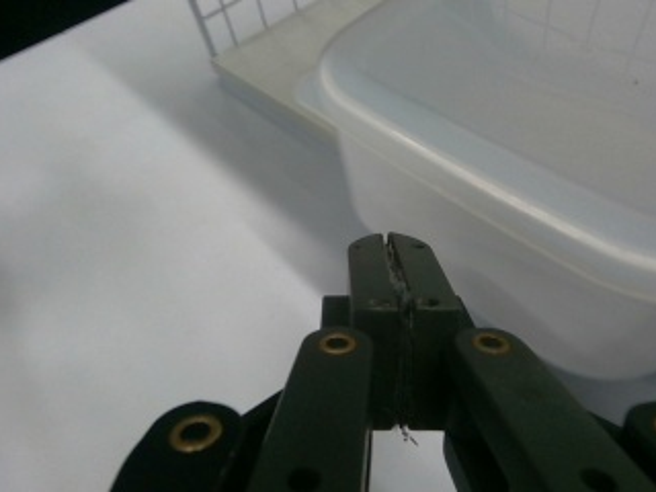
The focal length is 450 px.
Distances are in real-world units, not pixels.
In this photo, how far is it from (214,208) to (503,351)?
17.1 centimetres

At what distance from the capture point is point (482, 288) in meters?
0.155

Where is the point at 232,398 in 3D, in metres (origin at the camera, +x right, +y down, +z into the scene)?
(-0.033, 0.054, 0.158)

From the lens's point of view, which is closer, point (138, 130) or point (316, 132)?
point (316, 132)

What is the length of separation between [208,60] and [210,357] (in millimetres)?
212

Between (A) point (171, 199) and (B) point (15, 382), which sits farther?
(A) point (171, 199)

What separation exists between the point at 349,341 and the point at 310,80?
19.1 cm

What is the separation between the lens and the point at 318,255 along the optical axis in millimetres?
188

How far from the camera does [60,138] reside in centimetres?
27.3

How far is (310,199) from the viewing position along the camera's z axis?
0.207 meters

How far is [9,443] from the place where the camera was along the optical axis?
0.539 feet

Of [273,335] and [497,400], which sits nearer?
[497,400]

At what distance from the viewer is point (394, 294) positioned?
0.278ft

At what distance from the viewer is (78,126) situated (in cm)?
27.8

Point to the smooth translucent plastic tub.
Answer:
(572, 154)

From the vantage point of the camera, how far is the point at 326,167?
218 mm

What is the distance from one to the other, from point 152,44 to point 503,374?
1.126 ft

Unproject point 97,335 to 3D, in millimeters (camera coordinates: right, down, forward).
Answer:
(-94, 36, 185)
